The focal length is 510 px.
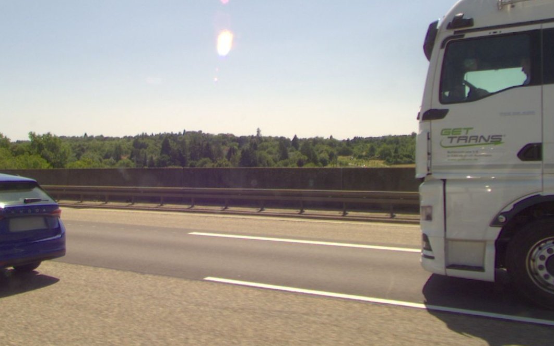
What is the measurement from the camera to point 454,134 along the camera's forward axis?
249 inches

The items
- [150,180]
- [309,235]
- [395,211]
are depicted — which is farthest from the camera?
[150,180]

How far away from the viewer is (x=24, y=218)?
19.1 feet

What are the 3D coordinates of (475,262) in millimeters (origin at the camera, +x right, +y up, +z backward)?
(2284, -1011, -6450)

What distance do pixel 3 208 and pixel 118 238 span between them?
501cm

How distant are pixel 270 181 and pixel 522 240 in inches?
445

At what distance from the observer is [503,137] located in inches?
242

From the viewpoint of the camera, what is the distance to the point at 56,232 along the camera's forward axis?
6312 mm

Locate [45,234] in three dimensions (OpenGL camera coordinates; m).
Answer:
(-2.89, -0.74, -6.10)

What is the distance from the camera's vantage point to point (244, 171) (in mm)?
17831

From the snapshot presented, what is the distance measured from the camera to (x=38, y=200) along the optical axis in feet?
19.9

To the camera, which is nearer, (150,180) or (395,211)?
(395,211)

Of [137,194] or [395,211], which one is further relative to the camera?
[137,194]

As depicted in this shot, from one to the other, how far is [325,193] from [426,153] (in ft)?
29.5

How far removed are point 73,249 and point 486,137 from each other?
5.21 m

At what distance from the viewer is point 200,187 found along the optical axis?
18567 millimetres

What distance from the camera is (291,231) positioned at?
40.7 feet

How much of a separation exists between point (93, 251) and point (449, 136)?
6.17 m

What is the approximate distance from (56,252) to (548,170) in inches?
226

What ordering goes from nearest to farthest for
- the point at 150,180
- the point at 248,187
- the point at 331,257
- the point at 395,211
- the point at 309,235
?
1. the point at 331,257
2. the point at 309,235
3. the point at 395,211
4. the point at 248,187
5. the point at 150,180

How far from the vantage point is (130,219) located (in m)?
14.5

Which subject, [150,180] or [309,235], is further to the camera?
[150,180]

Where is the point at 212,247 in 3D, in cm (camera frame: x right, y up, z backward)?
(-124, -136, -969)
